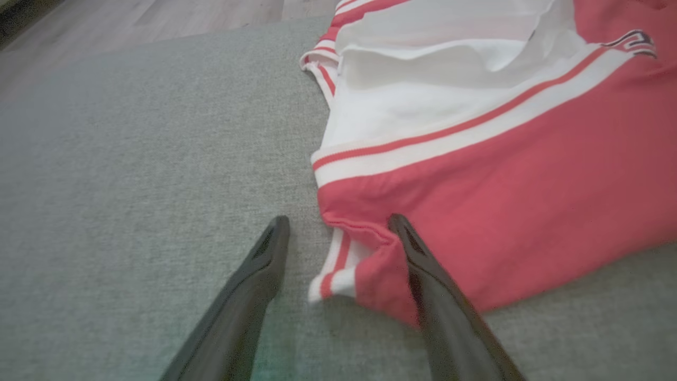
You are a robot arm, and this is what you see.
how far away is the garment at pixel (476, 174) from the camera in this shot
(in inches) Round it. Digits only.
4

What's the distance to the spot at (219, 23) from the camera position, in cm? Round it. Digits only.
104

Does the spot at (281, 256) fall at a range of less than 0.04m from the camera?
no

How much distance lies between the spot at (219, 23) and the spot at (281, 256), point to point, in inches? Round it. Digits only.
51

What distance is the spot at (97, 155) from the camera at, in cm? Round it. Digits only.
14

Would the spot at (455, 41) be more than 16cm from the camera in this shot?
no

